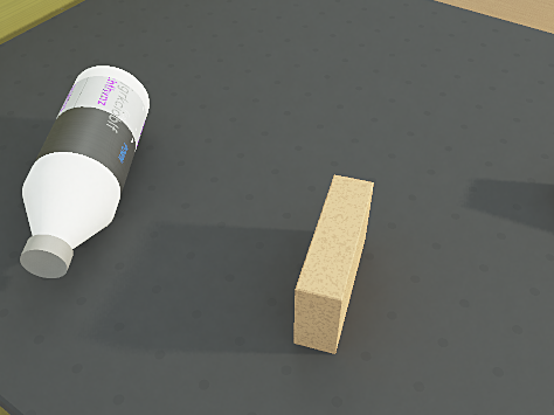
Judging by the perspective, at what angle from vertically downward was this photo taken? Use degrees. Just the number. 44
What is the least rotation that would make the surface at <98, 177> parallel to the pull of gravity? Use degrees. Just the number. 39
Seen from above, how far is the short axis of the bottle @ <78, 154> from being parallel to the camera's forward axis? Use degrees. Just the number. 88
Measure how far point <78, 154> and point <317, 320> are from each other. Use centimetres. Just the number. 20.2
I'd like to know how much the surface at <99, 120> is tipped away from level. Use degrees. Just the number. 26
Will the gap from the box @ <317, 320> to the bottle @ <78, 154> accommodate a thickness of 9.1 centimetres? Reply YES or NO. YES
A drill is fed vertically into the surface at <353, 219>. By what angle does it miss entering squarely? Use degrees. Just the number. 0
